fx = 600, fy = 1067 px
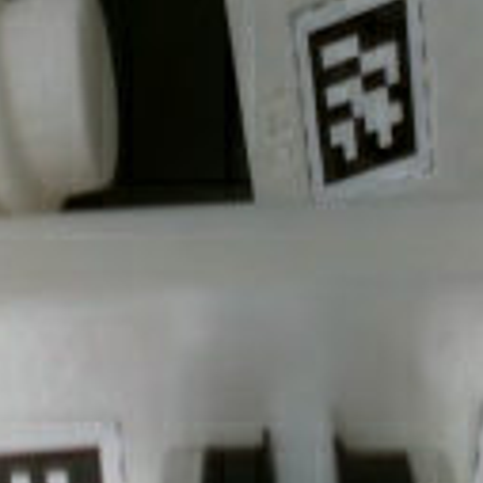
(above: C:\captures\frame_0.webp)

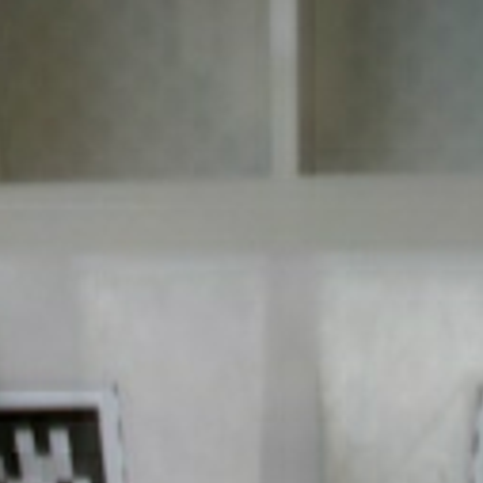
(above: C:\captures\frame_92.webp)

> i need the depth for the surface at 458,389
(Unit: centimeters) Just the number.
7.8
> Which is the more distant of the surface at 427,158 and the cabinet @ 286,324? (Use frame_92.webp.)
surface at 427,158
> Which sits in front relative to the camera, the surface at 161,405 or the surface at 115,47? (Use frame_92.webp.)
surface at 161,405
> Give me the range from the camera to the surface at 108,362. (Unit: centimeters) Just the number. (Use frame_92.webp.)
8.2
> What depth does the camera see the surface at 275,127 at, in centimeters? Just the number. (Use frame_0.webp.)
12.0
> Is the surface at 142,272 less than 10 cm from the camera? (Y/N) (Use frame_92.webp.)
Y
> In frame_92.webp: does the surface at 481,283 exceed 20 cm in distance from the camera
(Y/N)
N
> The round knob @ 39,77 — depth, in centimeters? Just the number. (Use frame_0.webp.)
9.0
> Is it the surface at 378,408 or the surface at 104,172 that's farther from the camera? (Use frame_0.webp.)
surface at 104,172
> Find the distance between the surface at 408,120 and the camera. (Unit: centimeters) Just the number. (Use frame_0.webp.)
11.9
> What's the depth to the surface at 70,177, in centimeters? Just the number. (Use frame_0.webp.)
9.2
